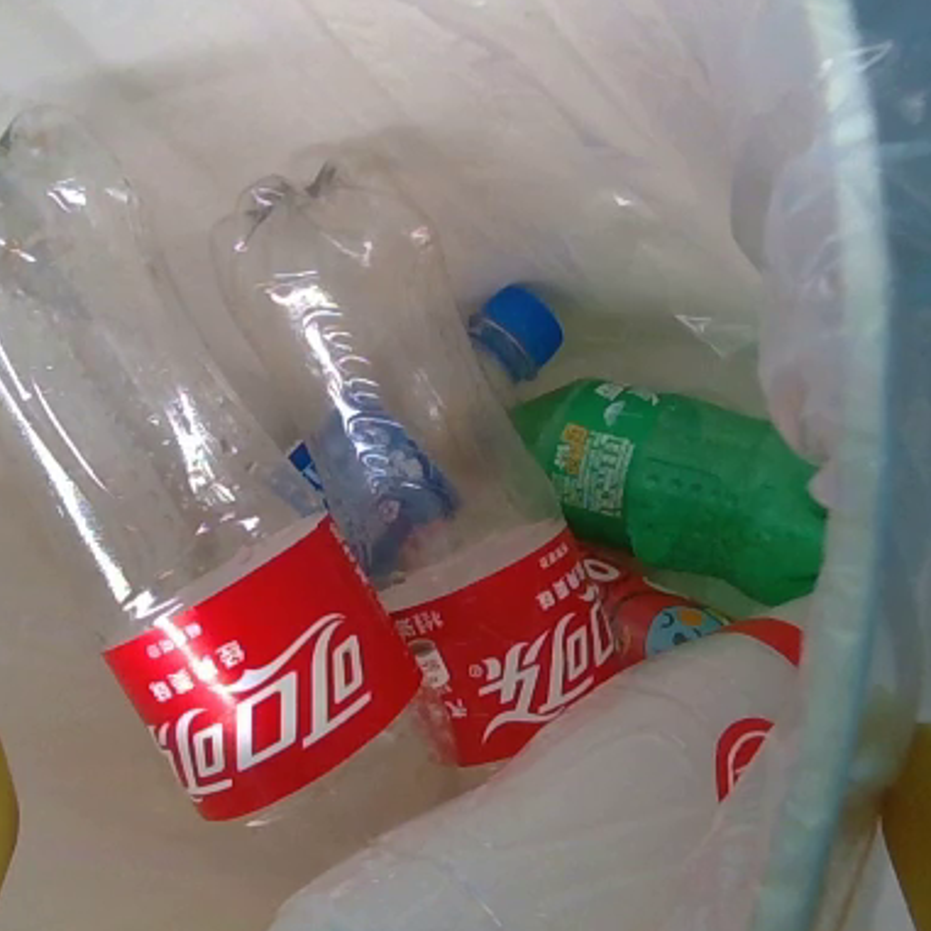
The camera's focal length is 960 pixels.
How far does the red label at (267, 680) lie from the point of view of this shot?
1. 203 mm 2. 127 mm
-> 1.
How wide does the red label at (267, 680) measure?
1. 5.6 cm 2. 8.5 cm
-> 1.
